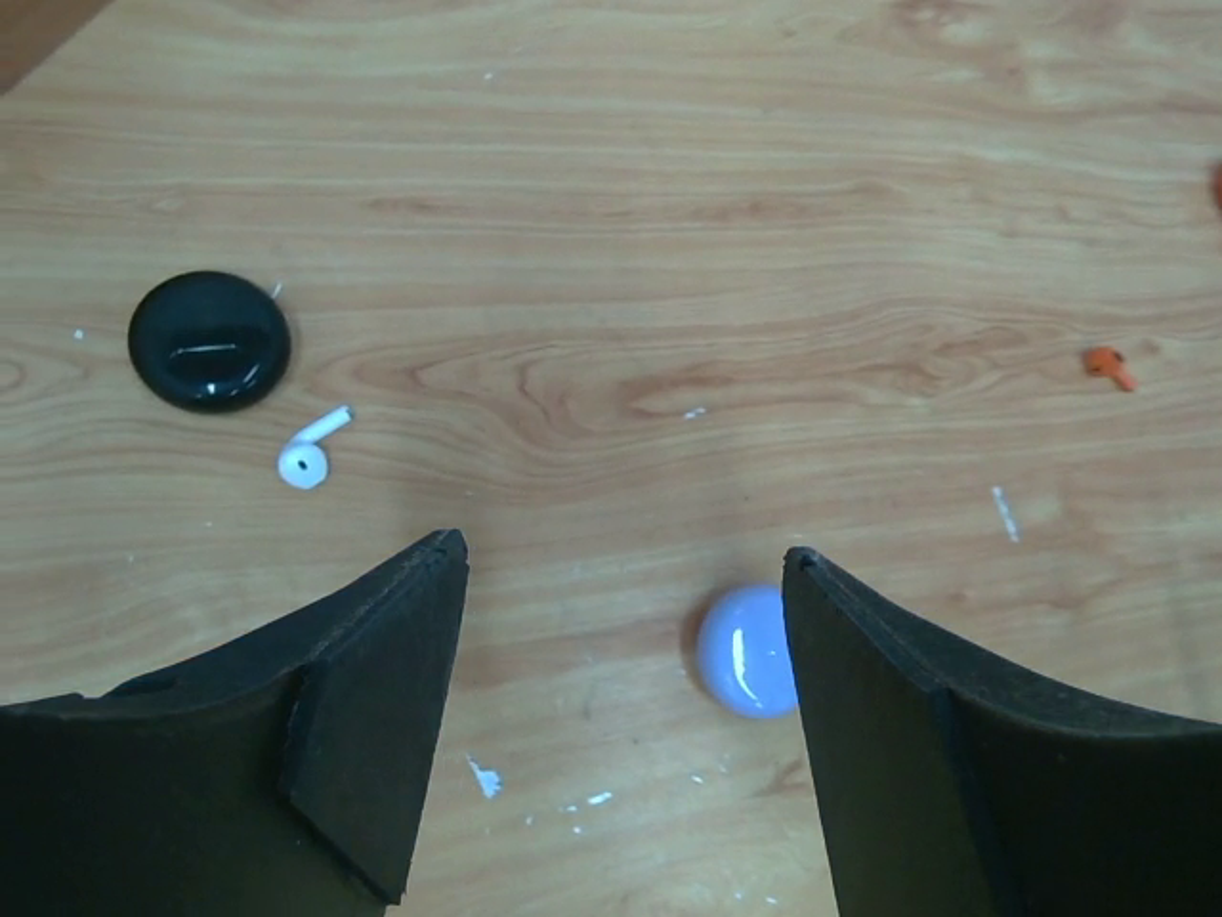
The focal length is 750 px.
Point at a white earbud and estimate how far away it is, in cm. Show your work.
Location: (302, 469)
Opposite edges: (294, 486), (325, 415)
Size in pixels = √((325 - 294)² + (486 - 415)²) = 77 px
Real size ≈ 2.7 cm
Depth = focal length · real size / size in pixels = 750 · 2.7 / 77 = 26.3 cm
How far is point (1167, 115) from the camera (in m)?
0.42
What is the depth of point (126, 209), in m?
0.26
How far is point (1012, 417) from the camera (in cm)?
35.1
